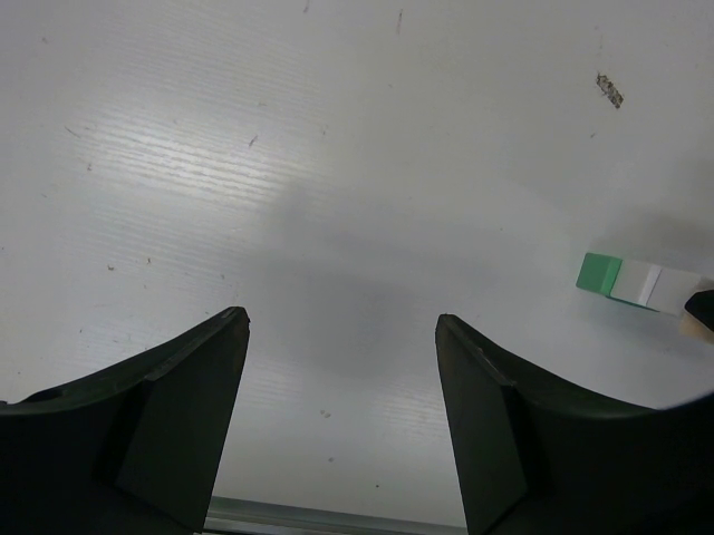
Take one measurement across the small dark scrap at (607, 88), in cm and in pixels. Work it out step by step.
Physical size ≈ 3.0 cm
Edge pixels: (598, 75), (620, 105)
Size in pixels = sqrt((620 - 598)^2 + (105 - 75)^2) = 37 px
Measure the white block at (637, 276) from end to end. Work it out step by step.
Physical size ≈ 3.0 cm
Edge pixels: (628, 302), (643, 262)
Size in pixels = sqrt((643 - 628)^2 + (302 - 262)^2) = 43 px
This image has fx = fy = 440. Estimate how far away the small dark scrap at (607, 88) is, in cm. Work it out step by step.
Depth = focal length * physical size / size in pixels = 440 * 3.0 / 37 = 35.7 cm
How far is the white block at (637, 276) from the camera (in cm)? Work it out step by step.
Depth = focal length * physical size / size in pixels = 440 * 3.0 / 43 = 30.7 cm
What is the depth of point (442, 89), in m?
0.318
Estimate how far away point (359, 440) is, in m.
0.352
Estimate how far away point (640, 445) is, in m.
0.046
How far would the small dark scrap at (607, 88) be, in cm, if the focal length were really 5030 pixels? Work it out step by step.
Depth = focal length * physical size / size in pixels = 5030 * 3.0 / 37 = 407.8 cm
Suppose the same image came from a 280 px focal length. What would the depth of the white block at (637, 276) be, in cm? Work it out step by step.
Depth = focal length * physical size / size in pixels = 280 * 3.0 / 43 = 19.5 cm
